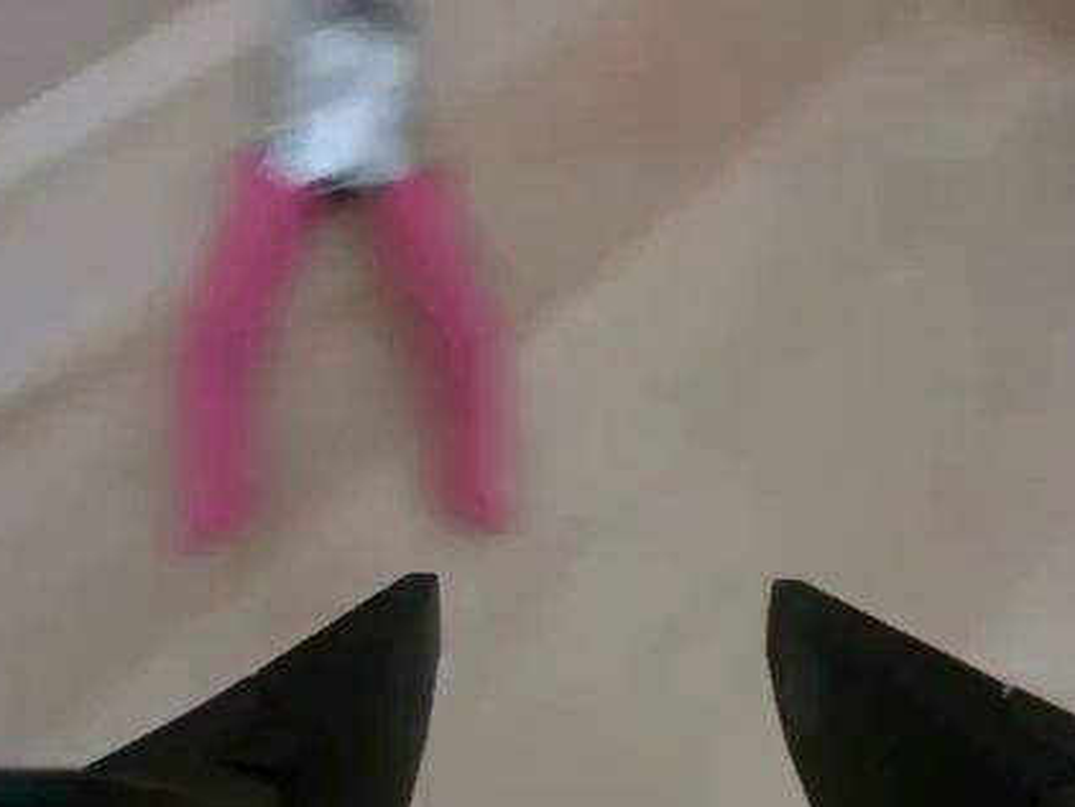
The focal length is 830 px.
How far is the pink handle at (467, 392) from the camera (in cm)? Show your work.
True size: about 7.9 cm
Endpoints: (411, 174), (502, 528)
Size in the image = sqrt((502 - 411)^2 + (528 - 174)^2) = 366 px
Depth = focal length * true size / size in the image = 830 * 7.9 / 366 = 17.9 cm
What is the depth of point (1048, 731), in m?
0.066
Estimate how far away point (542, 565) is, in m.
0.190
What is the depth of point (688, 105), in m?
0.216
